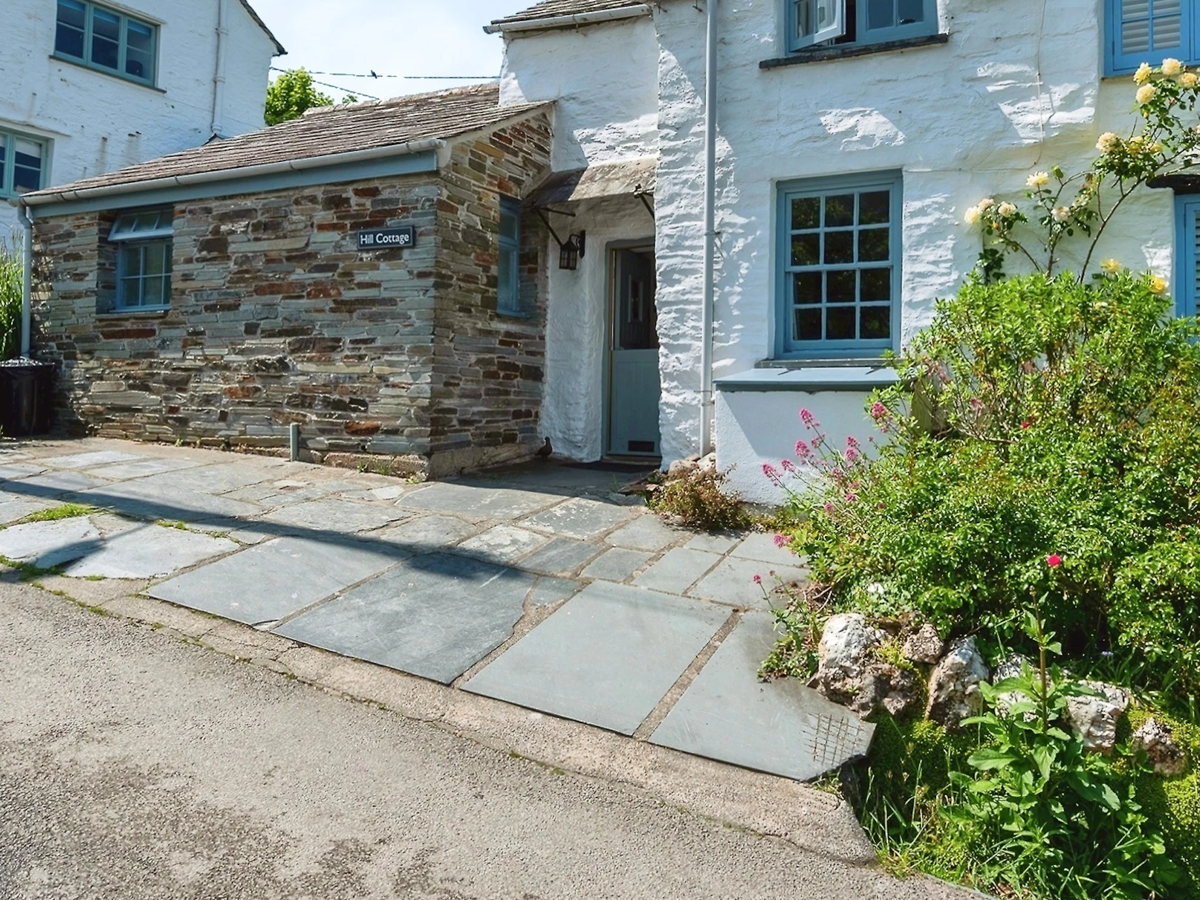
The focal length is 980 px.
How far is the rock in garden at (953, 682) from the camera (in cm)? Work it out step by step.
Opposite edges: (970, 637), (948, 728)
Real size ≈ 41.2 cm
Size in pixels = sqrt((970 - 948)^2 + (728 - 637)^2) = 94 px
Distance from the camera = focal length * real size / size in pixels = 980 * 41.2 / 94 = 429.5 cm
